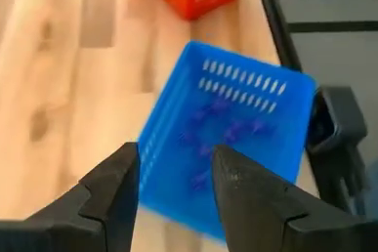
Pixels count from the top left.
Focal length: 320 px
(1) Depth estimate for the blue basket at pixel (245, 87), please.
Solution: 0.298 metres.
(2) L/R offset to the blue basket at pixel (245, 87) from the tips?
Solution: About 0.080 metres right.
